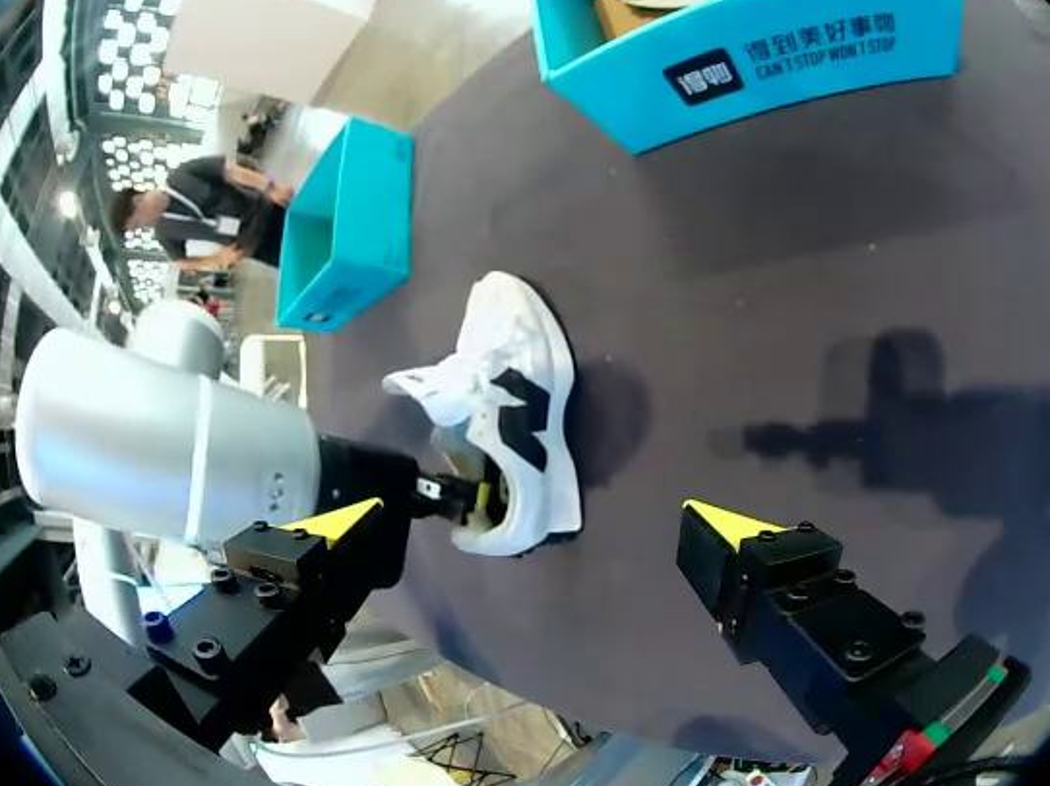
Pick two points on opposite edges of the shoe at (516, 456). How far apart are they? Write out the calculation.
Actual size ~ 22.1 cm
Opposite edges: (460, 331), (551, 532)
Size in the image = sqrt((551 - 460)**2 + (532 - 331)**2) = 221 px
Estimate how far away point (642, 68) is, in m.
0.243
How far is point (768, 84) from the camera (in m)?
0.237
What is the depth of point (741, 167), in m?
0.295
